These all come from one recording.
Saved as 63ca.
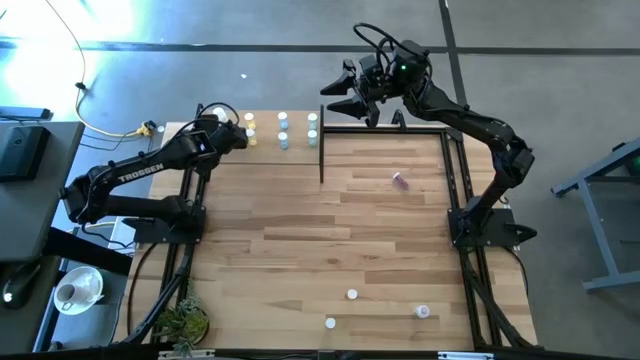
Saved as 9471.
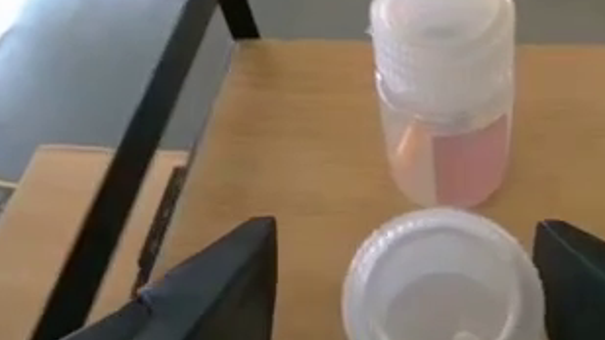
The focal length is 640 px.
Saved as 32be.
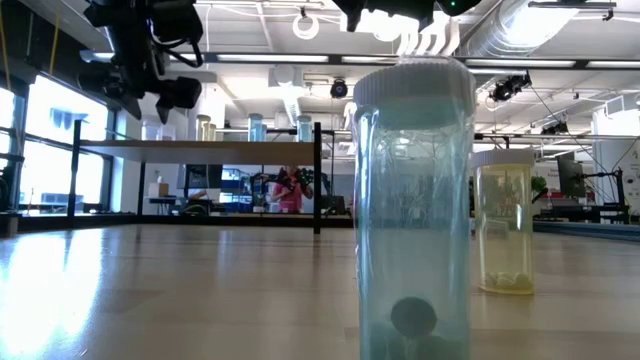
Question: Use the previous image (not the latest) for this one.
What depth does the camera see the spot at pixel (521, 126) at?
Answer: Roughly 187 millimetres.

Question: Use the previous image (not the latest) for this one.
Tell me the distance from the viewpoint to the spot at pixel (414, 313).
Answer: Roughly 110 millimetres.

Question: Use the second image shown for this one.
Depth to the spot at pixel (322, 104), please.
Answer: Roughly 206 millimetres.

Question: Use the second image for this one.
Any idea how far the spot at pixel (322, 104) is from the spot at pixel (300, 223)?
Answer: Roughly 44 millimetres.

